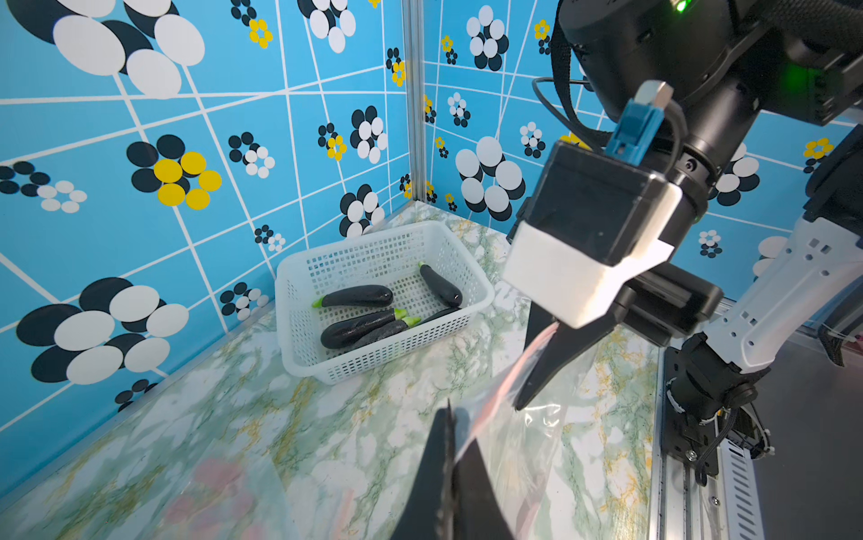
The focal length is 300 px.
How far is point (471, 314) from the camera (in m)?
0.549
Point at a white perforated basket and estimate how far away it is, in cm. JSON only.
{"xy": [382, 242], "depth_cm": 66.1}
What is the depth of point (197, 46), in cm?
42.8
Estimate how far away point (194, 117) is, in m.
0.451
